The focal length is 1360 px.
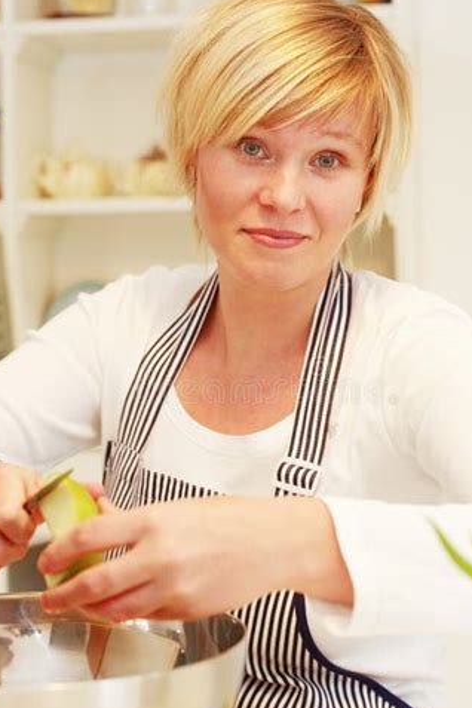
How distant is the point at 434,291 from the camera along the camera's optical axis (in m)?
2.78

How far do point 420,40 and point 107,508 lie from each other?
1.93 meters

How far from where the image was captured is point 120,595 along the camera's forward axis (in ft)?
2.99

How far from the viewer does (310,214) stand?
143cm

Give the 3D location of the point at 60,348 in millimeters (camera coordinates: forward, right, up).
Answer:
(1657, -213, 7)

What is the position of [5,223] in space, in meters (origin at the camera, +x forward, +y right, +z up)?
(3.04, -0.51, 0.29)

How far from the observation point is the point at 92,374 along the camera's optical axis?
165 cm

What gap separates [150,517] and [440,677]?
0.60 meters

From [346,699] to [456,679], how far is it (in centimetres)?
141

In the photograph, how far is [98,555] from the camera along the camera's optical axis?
1040 millimetres

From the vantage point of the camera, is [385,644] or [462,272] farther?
[462,272]

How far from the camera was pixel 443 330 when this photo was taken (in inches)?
55.5

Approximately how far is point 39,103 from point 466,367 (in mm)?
2073

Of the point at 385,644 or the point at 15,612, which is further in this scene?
the point at 385,644

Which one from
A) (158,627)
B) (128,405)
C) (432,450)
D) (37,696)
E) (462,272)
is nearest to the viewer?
(37,696)

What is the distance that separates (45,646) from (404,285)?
0.65m

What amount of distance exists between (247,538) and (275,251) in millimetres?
551

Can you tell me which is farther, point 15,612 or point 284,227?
point 284,227

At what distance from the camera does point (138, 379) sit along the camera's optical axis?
5.23ft

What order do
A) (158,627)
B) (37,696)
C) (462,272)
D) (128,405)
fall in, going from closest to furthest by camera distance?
(37,696) → (158,627) → (128,405) → (462,272)

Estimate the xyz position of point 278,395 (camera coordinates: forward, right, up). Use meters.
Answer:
(1.50, 0.05, -0.05)

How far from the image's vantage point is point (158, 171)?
3044 mm

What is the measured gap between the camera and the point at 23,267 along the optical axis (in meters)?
3.08
